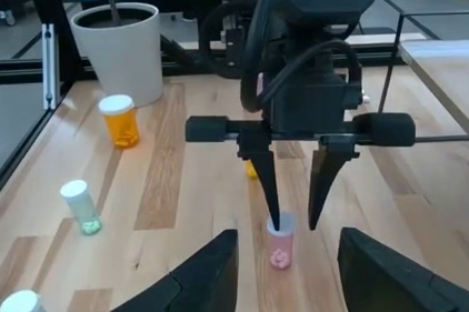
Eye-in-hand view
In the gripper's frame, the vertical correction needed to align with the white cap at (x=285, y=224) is 0.10 m down.
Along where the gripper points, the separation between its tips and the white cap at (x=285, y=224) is 0.20 m.
